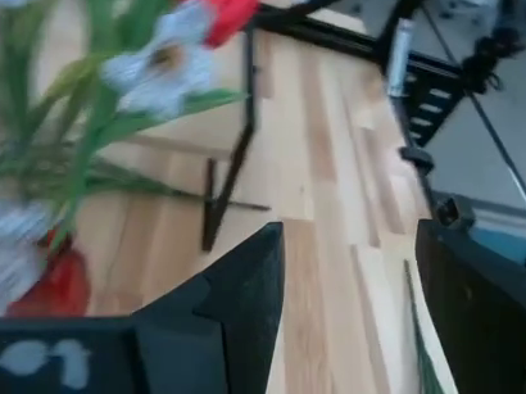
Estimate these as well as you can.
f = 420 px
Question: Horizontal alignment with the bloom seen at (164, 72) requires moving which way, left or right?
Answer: left

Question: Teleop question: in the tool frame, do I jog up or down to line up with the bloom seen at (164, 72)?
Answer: up

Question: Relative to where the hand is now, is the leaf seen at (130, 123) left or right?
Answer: left

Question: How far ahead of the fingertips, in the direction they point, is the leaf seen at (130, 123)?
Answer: 5.6 in

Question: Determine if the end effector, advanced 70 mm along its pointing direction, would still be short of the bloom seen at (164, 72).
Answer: yes

